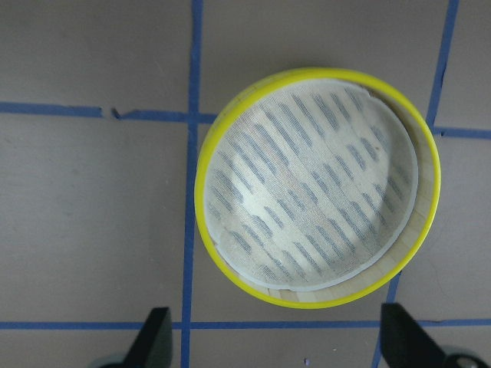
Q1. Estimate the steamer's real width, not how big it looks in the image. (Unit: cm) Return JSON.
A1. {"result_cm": 22}

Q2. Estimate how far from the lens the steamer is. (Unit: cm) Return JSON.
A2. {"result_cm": 30}

